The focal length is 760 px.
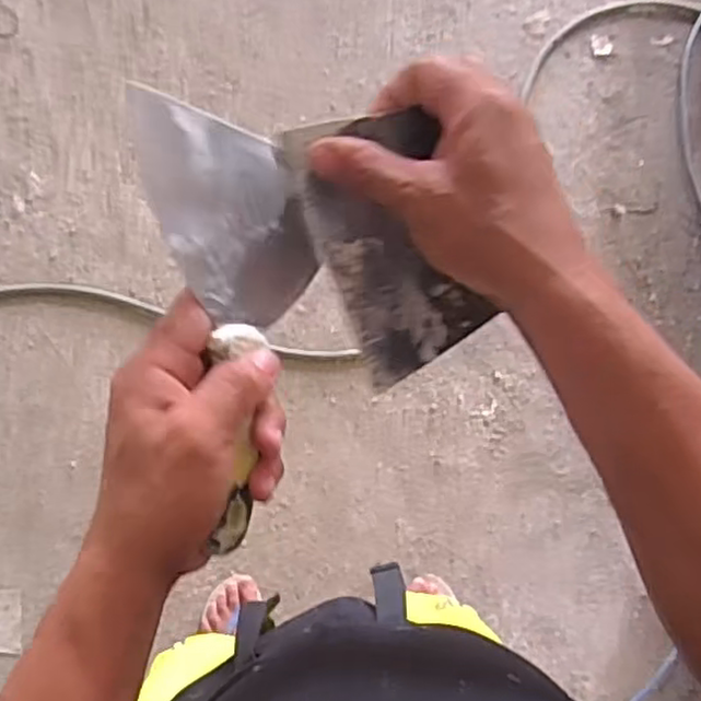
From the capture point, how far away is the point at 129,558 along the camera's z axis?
0.323 metres

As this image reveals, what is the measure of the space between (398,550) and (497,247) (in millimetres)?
1139

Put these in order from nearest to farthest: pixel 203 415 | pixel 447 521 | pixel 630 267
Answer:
pixel 203 415 < pixel 447 521 < pixel 630 267

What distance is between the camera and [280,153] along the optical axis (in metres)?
0.396

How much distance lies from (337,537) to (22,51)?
1164 millimetres

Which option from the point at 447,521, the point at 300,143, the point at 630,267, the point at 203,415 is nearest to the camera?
the point at 203,415

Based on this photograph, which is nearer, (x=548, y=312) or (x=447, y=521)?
(x=548, y=312)

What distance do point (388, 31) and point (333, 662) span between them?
59.12 inches

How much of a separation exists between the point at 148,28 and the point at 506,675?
5.155 ft

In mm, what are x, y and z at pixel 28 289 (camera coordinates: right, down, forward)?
(-626, -115, 1479)

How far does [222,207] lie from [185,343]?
0.066m

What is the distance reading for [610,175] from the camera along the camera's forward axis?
160.7 centimetres

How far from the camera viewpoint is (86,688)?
0.321 meters

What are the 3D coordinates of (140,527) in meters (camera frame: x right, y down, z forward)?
(-0.092, 0.078, 0.322)

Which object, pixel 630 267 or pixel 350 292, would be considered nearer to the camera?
pixel 350 292

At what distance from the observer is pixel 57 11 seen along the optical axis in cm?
162.2

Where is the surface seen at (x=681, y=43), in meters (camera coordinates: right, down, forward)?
(0.663, -0.605, 1.652)

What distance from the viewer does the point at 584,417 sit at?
0.360m

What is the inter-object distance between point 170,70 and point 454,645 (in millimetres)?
1455

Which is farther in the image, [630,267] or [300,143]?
[630,267]

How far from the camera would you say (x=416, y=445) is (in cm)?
145.4

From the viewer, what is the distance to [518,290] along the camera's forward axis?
1.168 ft

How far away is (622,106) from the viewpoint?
1.628 metres
